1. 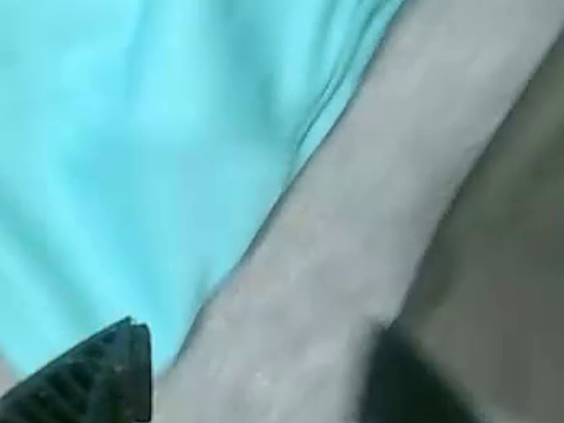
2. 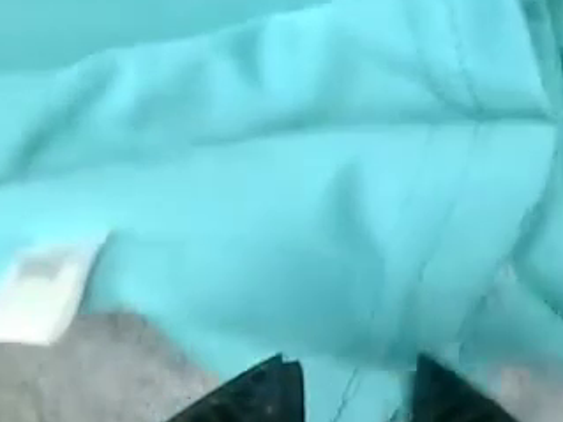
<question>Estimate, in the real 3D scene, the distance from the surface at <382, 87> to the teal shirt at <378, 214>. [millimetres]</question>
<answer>24</answer>
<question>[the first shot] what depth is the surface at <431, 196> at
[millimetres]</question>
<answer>218</answer>
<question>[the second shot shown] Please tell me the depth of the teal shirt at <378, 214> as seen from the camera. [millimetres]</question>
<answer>156</answer>
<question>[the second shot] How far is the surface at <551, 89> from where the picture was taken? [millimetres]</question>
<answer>145</answer>
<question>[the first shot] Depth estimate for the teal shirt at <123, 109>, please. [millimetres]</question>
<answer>201</answer>
